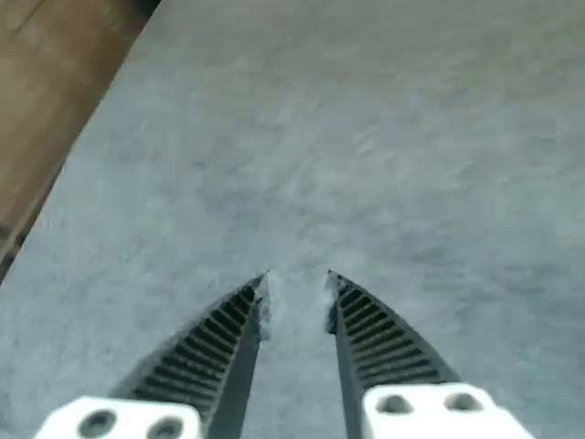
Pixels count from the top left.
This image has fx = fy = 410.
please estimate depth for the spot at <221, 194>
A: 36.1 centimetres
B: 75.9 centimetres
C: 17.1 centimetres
A
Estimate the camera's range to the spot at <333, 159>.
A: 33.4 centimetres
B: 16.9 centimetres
A
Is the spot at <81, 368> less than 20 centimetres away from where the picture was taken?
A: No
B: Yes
A
